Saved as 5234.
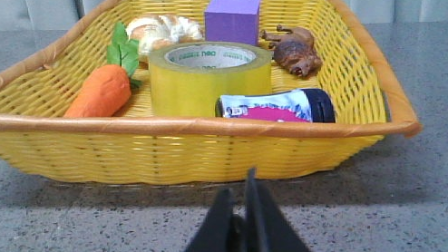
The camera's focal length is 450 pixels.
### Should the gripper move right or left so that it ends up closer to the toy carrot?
Left.

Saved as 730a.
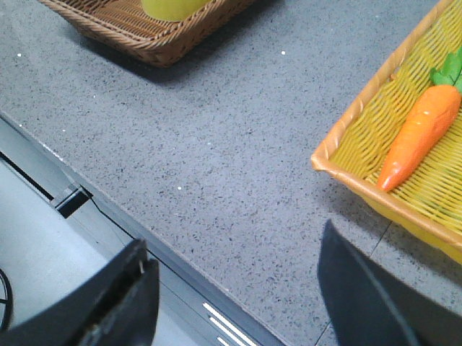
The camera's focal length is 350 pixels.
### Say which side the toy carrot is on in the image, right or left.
Right.

